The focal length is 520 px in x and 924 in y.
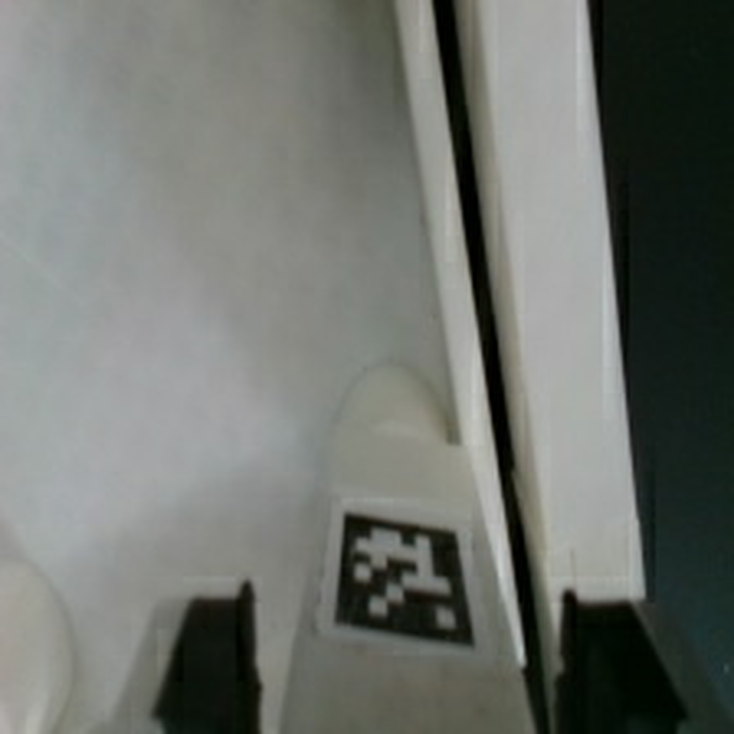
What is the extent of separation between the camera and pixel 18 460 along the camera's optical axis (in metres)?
0.145

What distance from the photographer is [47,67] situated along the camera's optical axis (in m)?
0.129

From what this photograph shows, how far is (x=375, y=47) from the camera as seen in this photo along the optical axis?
0.415 feet

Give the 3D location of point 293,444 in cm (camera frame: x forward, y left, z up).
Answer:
(14.4, 2.2, -1.3)

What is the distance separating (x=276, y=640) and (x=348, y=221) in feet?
0.240

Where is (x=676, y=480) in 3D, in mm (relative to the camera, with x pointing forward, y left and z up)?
(145, -85, -19)

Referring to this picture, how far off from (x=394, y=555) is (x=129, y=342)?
0.293ft

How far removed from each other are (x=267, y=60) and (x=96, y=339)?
0.062m

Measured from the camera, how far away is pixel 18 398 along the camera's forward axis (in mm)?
142

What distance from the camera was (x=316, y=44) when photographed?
0.127m

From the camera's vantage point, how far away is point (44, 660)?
0.499 feet

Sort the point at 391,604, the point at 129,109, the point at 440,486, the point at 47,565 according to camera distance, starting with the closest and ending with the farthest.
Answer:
the point at 391,604
the point at 440,486
the point at 129,109
the point at 47,565

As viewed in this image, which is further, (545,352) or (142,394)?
(142,394)

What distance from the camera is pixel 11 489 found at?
0.147 metres

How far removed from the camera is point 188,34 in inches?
4.99

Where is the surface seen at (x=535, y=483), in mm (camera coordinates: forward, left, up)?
(118, -37, -16)

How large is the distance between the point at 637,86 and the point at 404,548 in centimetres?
9.2

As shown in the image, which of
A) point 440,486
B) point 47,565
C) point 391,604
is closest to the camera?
point 391,604

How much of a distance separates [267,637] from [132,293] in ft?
0.218

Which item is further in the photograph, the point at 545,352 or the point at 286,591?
the point at 286,591

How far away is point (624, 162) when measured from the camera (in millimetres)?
131

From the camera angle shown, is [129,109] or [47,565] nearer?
[129,109]

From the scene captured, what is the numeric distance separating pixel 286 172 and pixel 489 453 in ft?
0.209
